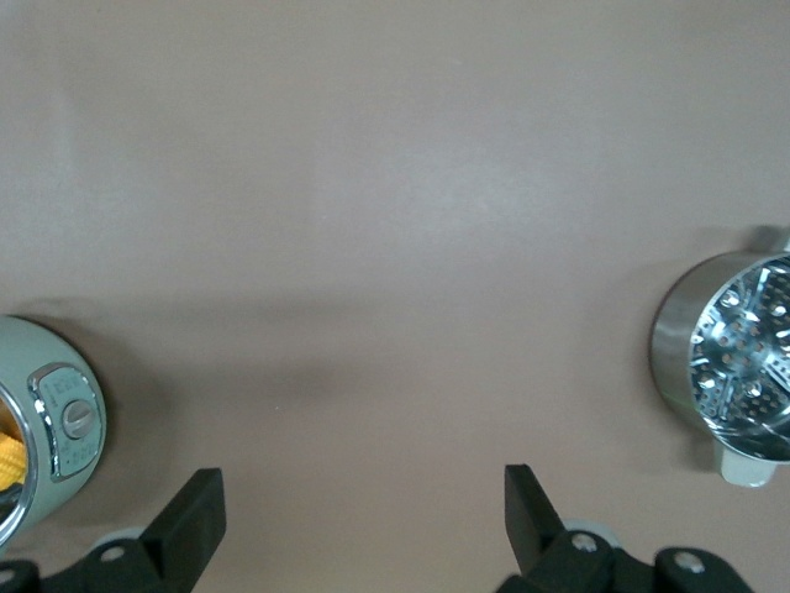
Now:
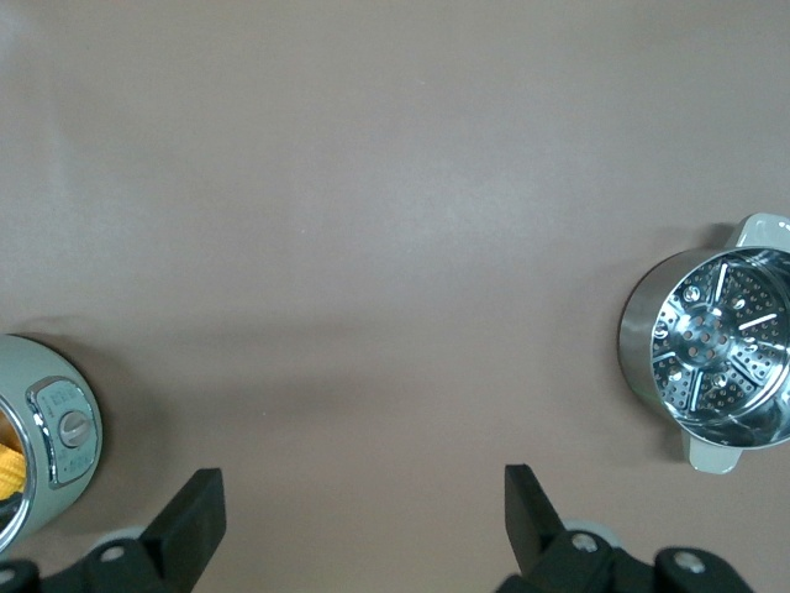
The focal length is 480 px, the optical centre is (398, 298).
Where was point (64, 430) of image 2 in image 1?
[68, 420]
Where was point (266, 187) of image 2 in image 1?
[286, 168]
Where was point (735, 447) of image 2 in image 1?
[769, 461]
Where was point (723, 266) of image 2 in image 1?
[764, 271]
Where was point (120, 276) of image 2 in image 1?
[128, 257]
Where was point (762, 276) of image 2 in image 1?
out of view
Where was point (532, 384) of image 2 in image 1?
[558, 387]
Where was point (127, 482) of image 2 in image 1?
[131, 474]
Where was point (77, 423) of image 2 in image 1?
[81, 413]
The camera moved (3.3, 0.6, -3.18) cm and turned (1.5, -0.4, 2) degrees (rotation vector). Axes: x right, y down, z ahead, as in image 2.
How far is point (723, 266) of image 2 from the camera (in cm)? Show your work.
Match in image 1: (764, 271)
Lens distortion: small
Without the rotation = (764, 271) rotated by (-1.5, 0.4, -2) degrees = (768, 271)
Parallax in x = 768 - 723 = 45 px
Pixels from centre = 768 - 398 = 370 px
Depth = (focal length * move right - pixels from centre * move ahead) / parallax = (480 * 3.3 - 370 * (-3.18)) / 45 = (1584 - (-1176.6)) / 45 = 2760.6 / 45 = 61.3 cm
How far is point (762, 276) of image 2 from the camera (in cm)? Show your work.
Match in image 1: out of view, so can't triangulate
Depth: about 59.9 cm
